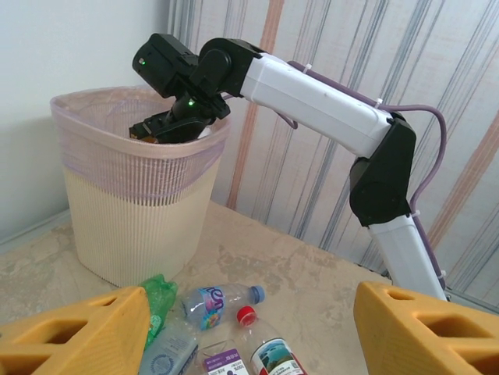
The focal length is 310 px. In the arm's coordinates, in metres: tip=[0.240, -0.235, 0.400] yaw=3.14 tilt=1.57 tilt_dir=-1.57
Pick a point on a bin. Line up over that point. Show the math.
Bin: pixel (133, 212)
Going straight down, the gripper lands: below the picture
Gap right in the picture ≈ -0.135 m
Gap up in the picture ≈ 0.314 m
Picture right, in the arm's axes = (cos(yaw), sin(yaw)) = (cos(3.14), sin(3.14)) = (-1.000, 0.002)
Picture up, in the arm's axes = (-sin(yaw), cos(yaw)) = (-0.002, -1.000)
Move = gap right × picture right + gap up × picture up = -0.135 × (-1.000, 0.002) + 0.314 × (-0.002, -1.000) = (0.134, -0.314) m
Target = tip + move = (0.240, -0.235) + (0.134, -0.314) = (0.374, -0.549) m
Length of the move = √(0.134² + (-0.314)²) = 0.341 m
Lined up before moving (within 0.02 m)? 0.341 ≥ 0.02, so no
